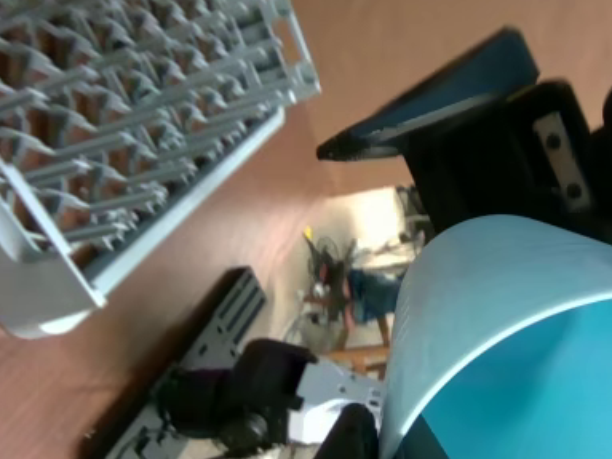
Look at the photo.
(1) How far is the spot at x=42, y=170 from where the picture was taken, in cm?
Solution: 45.4 cm
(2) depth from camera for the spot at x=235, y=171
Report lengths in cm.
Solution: 72.8 cm
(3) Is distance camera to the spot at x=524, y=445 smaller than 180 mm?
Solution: yes
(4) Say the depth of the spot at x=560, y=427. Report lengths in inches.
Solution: 4.7 in
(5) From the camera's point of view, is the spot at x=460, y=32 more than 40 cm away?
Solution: yes
